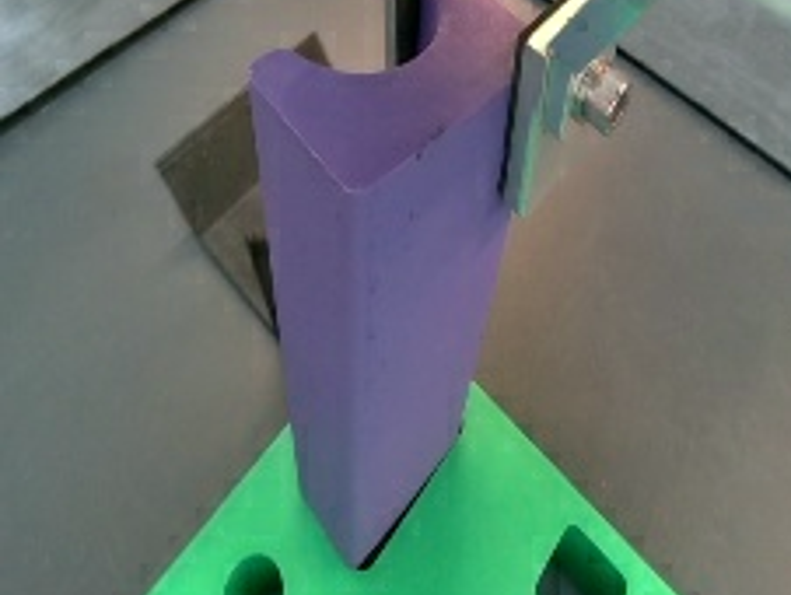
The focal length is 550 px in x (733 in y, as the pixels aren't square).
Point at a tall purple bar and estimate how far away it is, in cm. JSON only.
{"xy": [386, 215], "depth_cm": 11.4}
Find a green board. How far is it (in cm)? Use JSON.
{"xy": [463, 582], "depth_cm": 20.5}
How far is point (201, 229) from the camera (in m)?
0.327
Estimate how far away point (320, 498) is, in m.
0.202
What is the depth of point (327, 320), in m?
0.135
